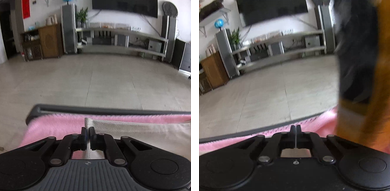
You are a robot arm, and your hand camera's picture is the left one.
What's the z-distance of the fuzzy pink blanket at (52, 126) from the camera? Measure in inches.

8.4 inches.

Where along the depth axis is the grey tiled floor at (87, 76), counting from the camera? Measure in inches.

48.4 inches.

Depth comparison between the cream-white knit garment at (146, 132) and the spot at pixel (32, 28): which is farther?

The spot at pixel (32, 28).

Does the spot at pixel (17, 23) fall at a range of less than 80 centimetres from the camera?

No.

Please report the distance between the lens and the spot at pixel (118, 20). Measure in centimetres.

160.2 centimetres.

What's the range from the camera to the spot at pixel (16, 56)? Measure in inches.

90.5 inches.

